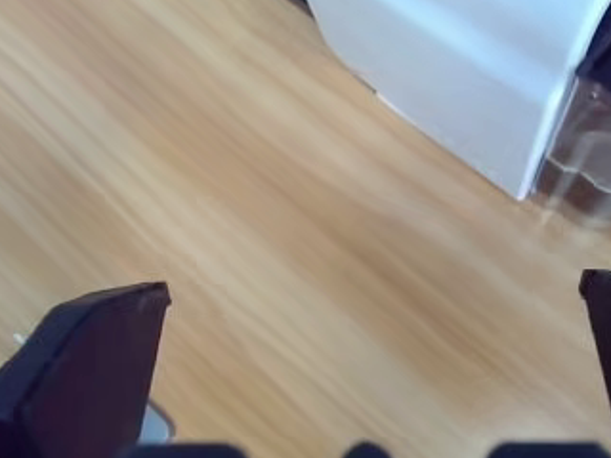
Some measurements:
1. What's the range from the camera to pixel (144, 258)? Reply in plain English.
Roughly 430 mm from the viewpoint.
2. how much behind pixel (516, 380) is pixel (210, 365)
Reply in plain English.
Pixel (210, 365) is 58 mm farther back.
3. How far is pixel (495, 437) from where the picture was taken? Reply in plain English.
About 335 mm.
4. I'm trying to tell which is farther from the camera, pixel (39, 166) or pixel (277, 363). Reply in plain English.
It's pixel (39, 166).
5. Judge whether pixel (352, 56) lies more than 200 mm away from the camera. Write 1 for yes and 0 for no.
1
